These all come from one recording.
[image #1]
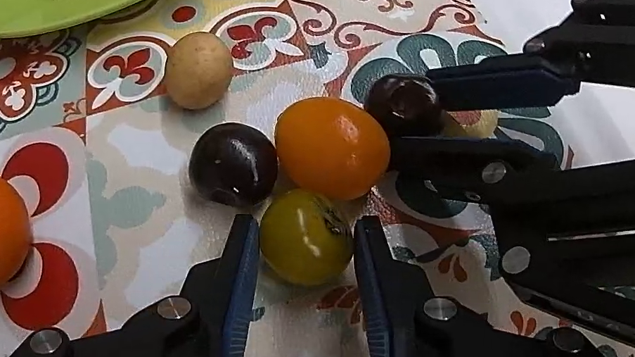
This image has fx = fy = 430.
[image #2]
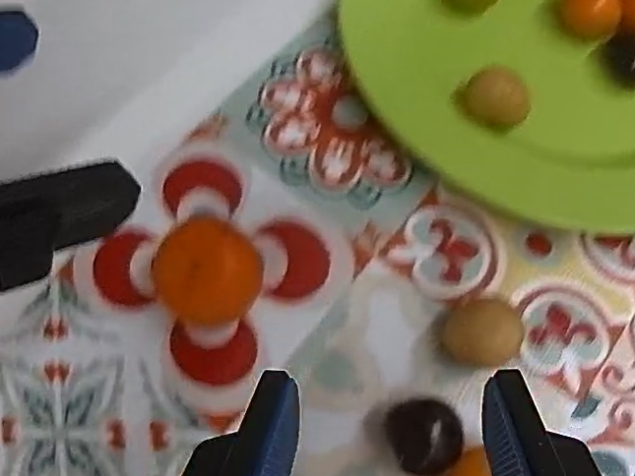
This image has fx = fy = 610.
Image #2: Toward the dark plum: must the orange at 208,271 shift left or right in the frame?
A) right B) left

A

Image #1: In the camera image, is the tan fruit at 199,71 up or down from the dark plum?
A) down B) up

B

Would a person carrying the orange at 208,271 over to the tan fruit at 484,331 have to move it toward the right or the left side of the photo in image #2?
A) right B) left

A

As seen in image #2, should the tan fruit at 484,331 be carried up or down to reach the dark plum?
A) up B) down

B

